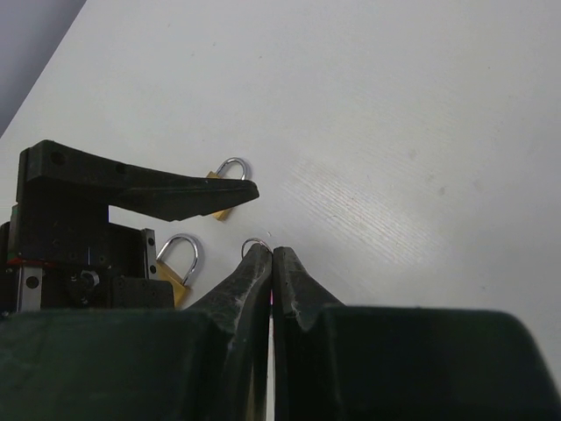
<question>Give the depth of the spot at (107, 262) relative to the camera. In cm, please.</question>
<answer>19.7 centimetres</answer>
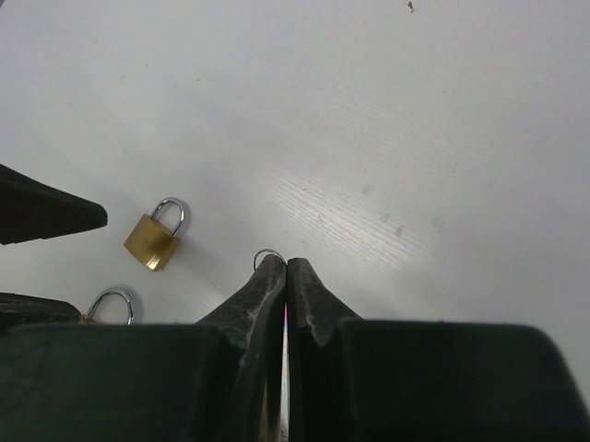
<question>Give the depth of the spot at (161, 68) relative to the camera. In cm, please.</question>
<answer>40.8 centimetres</answer>
